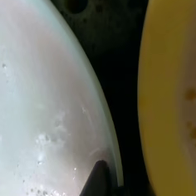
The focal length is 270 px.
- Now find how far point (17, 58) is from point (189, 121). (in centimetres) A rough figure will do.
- ~7 cm
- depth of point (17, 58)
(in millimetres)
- ~105 mm
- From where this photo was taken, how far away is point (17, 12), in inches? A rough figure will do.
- ~4 in
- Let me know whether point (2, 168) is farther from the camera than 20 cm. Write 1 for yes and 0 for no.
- 0
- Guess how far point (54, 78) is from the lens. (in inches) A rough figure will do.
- ~4 in
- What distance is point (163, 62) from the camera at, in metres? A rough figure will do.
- ~0.08 m
